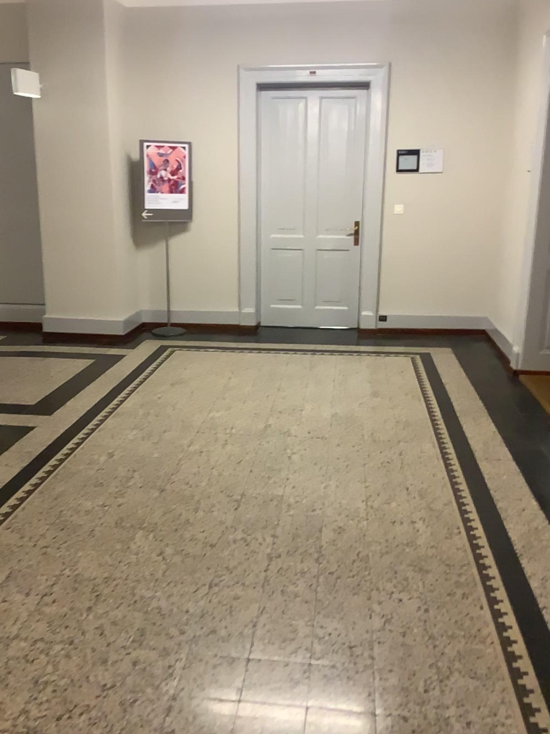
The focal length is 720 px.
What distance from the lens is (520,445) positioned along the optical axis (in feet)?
13.7

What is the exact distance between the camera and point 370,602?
2.67 meters

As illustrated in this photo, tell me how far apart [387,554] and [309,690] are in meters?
0.89

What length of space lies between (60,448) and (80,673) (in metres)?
1.94

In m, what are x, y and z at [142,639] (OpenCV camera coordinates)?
(-0.45, 0.92, 2.44)

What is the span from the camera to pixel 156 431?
433cm

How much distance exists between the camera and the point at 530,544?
10.1 feet

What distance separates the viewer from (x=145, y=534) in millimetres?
3142

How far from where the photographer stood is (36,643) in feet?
7.92

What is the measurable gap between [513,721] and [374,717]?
0.40 metres

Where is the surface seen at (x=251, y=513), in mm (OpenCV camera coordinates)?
(-110, 675, 3339)

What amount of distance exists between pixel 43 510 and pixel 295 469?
128 centimetres

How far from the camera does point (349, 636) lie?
97.4 inches

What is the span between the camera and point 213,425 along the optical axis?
4.46 m

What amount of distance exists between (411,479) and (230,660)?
1.65 m

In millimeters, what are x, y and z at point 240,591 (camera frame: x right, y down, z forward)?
(-128, 842, 2725)

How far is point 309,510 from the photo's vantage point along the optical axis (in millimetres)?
3381
